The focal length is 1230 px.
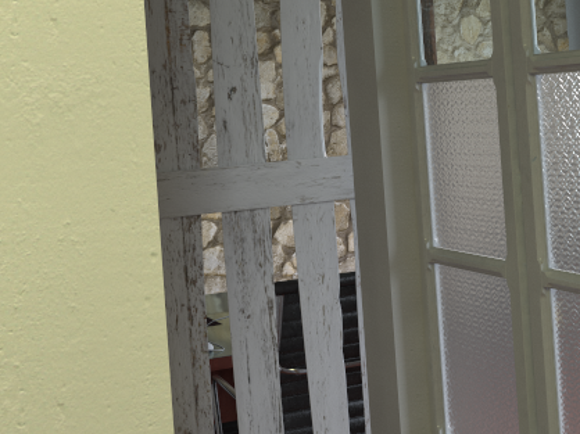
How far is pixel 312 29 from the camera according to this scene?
3307mm

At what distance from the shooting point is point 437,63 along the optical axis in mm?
2818

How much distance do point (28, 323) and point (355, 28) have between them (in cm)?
241

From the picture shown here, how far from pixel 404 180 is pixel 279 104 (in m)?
3.43

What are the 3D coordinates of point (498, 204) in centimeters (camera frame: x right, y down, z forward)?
(45, -3, 263)

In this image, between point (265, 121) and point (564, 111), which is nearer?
point (564, 111)

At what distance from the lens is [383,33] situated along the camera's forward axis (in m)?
2.91

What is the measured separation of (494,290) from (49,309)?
2102mm

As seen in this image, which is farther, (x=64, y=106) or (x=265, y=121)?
(x=265, y=121)

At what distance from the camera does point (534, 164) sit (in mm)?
2465

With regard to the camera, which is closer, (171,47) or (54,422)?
(54,422)

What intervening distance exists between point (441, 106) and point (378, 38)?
0.78 feet

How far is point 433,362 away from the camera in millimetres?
2980

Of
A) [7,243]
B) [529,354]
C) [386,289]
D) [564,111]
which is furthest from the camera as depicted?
[386,289]

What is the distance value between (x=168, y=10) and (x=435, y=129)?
79cm

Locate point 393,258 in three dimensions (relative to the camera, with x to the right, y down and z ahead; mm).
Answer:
(249, 99, 2961)

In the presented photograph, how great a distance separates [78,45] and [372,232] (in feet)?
7.84

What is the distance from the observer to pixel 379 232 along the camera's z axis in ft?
9.82

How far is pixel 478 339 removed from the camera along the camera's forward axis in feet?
9.14

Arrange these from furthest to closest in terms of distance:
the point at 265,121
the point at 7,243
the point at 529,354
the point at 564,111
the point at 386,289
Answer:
1. the point at 265,121
2. the point at 386,289
3. the point at 529,354
4. the point at 564,111
5. the point at 7,243

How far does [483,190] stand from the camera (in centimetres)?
269

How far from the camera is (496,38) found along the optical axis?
2537 mm

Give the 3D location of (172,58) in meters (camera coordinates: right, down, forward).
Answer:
(-0.30, -0.41, 3.17)
